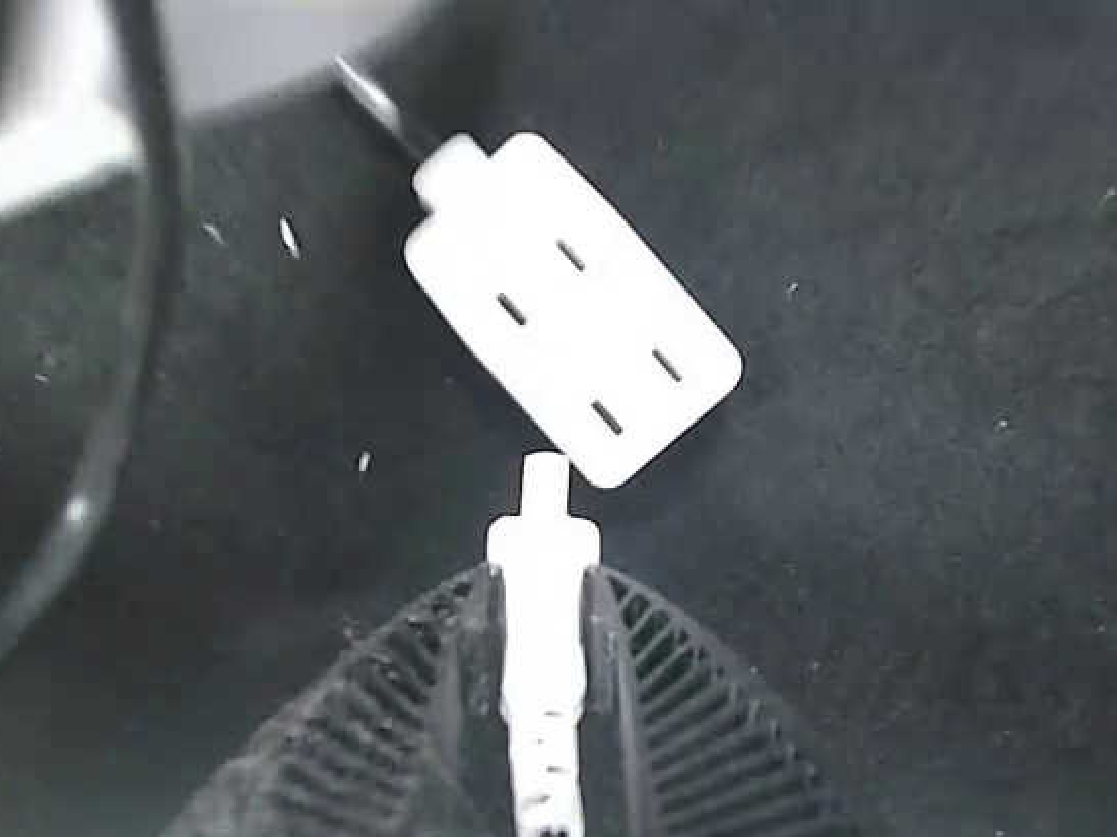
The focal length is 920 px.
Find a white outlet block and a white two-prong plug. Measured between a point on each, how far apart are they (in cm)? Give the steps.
White outlet block: pixel (573, 305), depth ≈ 13.5 cm
White two-prong plug: pixel (545, 612), depth ≈ 12.8 cm
Offset in the image plane ≈ 4.4 cm
Depth offset = 13.5 − 12.8 = 0.7 cm
Straight-line distance = √(offset in the image plane² + depth offset²) = √(4.4² + 0.7²) = 4.5 cm
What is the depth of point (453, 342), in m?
0.153
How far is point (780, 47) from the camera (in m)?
0.143
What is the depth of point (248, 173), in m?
0.146
